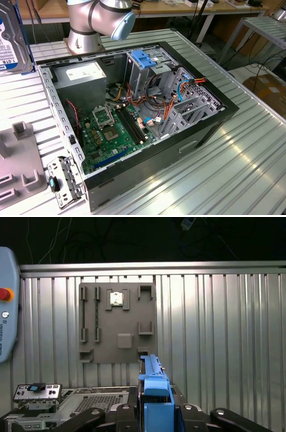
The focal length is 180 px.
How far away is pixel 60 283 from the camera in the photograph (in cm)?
48.4

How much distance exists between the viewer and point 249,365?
0.50 m

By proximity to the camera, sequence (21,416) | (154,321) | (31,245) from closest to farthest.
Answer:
1. (21,416)
2. (154,321)
3. (31,245)

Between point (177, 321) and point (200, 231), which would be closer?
point (177, 321)

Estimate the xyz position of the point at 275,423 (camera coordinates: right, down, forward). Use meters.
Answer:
(0.379, 0.276, 0.501)

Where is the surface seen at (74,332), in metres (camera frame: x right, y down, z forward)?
(-0.189, 0.014, 0.486)

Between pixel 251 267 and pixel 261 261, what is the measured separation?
0.03 metres

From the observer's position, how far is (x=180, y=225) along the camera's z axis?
4.376 feet

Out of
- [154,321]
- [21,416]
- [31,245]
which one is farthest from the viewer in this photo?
[31,245]

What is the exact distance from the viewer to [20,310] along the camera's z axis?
47.9 centimetres

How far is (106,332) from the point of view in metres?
0.48

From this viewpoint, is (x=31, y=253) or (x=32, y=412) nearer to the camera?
(x=32, y=412)

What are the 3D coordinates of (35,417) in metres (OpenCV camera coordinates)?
(-0.199, 0.166, 0.323)

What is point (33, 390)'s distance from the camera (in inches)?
13.34

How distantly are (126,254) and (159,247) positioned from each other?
0.26 meters

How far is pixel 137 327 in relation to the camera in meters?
0.48

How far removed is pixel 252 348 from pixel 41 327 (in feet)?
1.96

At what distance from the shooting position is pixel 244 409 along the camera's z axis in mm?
498

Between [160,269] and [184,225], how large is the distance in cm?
107.1

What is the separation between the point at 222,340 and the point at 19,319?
0.57 metres

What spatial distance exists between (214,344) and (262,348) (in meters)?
0.14

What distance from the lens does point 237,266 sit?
1.627 ft

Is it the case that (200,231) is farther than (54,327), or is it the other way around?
(200,231)
